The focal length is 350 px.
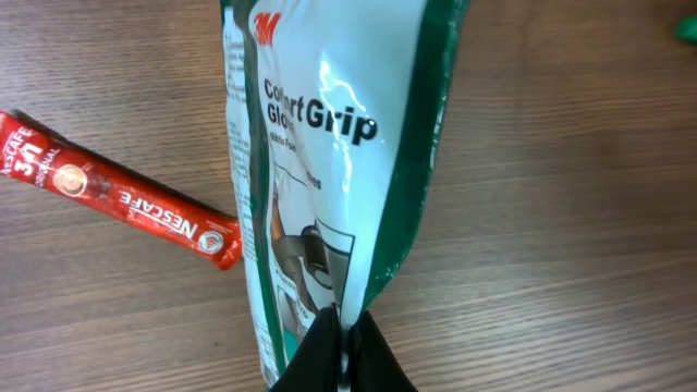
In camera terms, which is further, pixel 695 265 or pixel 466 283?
pixel 695 265

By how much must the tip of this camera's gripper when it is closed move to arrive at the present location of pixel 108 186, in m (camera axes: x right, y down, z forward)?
(-0.135, -0.040, 0.106)

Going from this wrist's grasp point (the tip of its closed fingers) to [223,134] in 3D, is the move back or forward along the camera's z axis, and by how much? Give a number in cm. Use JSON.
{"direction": "forward", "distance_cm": 12.3}

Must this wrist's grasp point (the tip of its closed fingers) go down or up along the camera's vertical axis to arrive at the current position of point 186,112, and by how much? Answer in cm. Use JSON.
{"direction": "up", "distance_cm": 8.5}

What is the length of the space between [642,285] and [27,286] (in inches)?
18.26

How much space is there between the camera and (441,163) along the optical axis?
0.248m

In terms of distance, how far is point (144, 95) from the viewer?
0.205 metres

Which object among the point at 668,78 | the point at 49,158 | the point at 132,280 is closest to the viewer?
the point at 49,158

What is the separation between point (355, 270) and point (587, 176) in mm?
272

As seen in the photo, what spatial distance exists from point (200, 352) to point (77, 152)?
15.0 centimetres

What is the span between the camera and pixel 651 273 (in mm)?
304

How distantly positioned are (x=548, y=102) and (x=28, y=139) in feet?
1.072

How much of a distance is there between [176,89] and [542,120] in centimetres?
24.8

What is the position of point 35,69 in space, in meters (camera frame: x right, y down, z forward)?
(-0.171, -0.070, 0.193)

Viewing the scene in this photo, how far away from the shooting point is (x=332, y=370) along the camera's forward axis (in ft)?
0.221

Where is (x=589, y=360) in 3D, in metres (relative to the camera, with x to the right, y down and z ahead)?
(0.218, 0.148, 0.312)

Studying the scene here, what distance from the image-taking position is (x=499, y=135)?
9.90 inches

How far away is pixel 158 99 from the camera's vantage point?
20.7 centimetres

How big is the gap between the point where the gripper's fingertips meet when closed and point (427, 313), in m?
0.195

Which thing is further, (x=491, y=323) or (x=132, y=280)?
(x=491, y=323)

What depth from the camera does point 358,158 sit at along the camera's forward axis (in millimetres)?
72

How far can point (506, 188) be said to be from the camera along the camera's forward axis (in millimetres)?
261

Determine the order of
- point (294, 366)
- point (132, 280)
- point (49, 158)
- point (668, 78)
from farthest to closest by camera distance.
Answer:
point (668, 78), point (132, 280), point (49, 158), point (294, 366)

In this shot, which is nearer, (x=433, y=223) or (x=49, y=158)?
(x=49, y=158)

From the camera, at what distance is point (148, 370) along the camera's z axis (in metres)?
0.240

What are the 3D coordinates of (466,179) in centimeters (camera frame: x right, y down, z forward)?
(8.7, -1.2, 25.4)

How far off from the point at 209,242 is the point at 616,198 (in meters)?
0.310
